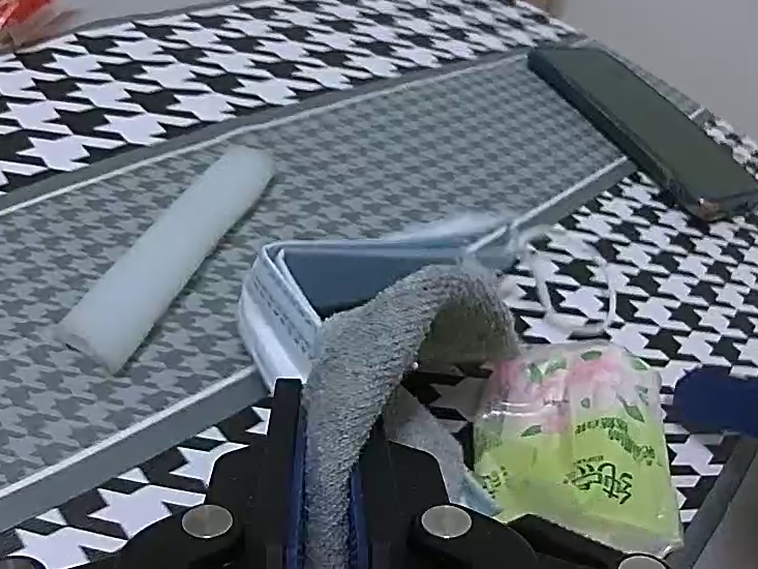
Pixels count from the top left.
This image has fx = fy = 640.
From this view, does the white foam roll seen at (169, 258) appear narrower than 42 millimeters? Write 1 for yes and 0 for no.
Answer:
1
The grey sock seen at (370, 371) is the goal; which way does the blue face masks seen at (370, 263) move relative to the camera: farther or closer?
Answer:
Closer
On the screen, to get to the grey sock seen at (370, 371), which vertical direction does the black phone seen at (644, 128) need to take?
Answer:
Down
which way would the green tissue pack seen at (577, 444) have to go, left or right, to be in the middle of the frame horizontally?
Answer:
Left
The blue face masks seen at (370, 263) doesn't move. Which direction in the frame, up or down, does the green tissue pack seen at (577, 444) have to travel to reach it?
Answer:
Up
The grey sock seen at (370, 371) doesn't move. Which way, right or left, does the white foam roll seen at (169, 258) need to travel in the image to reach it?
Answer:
Right
